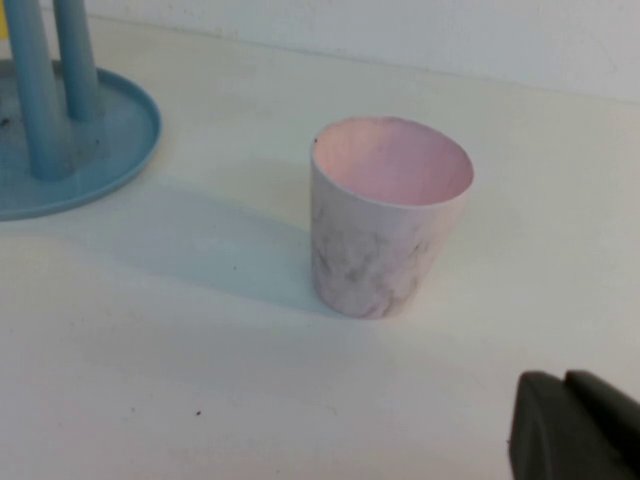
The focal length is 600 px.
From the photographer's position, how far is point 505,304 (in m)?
0.34

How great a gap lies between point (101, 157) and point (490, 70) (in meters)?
0.36

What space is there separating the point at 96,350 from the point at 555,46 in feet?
1.54

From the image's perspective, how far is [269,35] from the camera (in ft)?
1.84

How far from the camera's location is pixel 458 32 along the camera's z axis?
545 mm

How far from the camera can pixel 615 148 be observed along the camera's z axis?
0.49 metres

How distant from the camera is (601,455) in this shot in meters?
0.09

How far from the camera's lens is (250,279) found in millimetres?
325

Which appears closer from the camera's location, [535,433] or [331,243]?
[535,433]

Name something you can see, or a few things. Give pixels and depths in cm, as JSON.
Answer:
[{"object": "pink cup", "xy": [387, 214], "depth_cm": 25.3}]

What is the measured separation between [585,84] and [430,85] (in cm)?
14.8

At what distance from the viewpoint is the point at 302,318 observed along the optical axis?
0.31 meters

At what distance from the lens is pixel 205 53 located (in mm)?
528

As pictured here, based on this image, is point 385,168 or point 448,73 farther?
point 448,73

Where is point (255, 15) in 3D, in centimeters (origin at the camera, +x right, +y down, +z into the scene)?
(-5.7, -21.5, 55.2)

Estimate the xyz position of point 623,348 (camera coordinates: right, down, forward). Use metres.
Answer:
(0.160, 0.050, 0.321)

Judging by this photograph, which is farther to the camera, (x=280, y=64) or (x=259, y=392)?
(x=280, y=64)
